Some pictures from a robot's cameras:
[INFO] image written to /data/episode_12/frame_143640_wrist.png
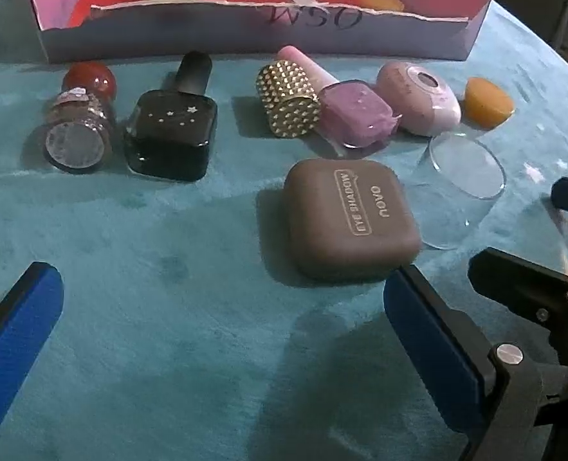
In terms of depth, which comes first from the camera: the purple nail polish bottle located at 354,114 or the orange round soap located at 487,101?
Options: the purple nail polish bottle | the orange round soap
the purple nail polish bottle

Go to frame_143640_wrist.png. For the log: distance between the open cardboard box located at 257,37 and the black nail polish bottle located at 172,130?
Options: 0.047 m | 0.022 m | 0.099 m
0.099 m

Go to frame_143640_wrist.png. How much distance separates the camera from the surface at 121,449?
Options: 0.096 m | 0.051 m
0.096 m

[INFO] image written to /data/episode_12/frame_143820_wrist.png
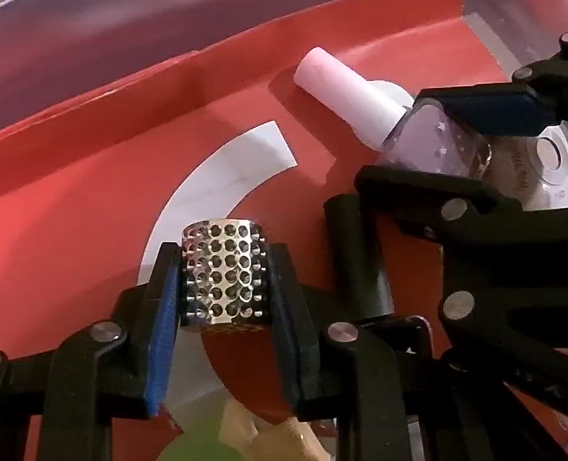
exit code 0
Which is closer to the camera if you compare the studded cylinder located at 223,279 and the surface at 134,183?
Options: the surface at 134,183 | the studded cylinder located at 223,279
the studded cylinder located at 223,279

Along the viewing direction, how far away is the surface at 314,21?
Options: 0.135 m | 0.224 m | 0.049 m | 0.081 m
0.135 m

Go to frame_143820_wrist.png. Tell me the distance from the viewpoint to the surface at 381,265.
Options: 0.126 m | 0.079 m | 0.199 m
0.126 m

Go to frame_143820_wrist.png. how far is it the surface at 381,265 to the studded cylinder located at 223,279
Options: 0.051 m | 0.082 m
0.051 m

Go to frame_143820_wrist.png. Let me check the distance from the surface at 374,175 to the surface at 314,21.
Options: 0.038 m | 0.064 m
0.064 m

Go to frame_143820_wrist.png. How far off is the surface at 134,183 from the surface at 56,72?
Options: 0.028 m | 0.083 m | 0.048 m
0.048 m

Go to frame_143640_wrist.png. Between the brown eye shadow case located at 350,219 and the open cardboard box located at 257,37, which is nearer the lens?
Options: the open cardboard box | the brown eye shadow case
the brown eye shadow case

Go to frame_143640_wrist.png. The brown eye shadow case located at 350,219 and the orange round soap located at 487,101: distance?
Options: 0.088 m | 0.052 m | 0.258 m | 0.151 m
0.151 m

